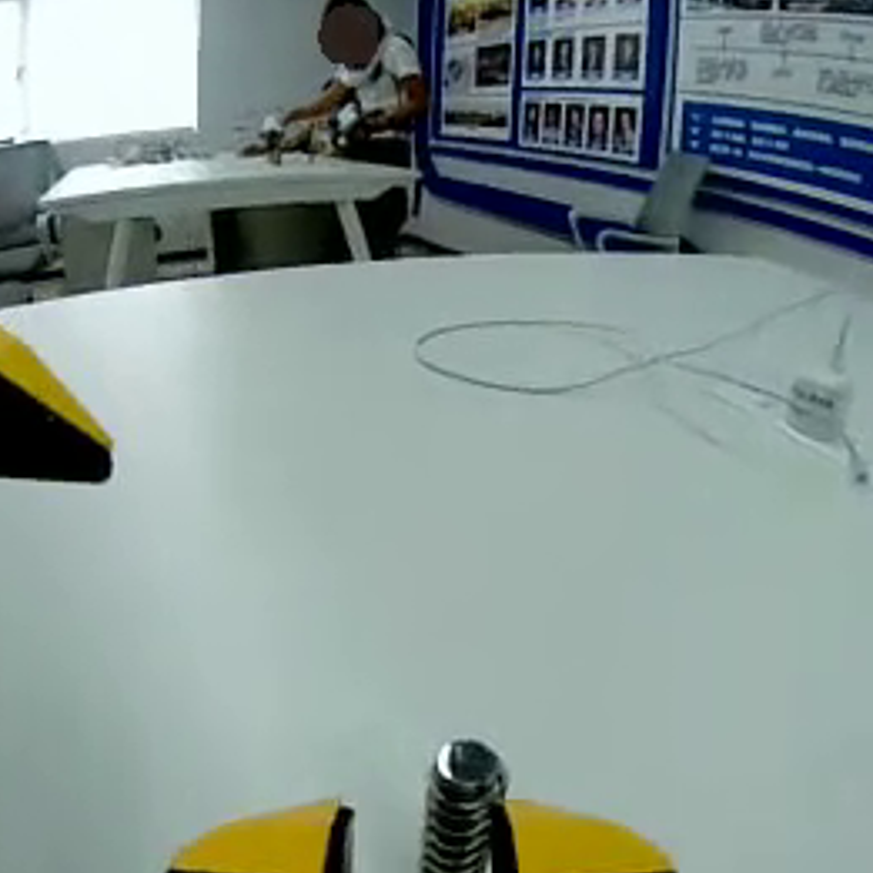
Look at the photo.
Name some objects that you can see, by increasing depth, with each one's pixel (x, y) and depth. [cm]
1. white power adapter: [821, 403]; 38.4 cm
2. white desk: [125, 195]; 176.3 cm
3. gray office chair: [663, 219]; 240.7 cm

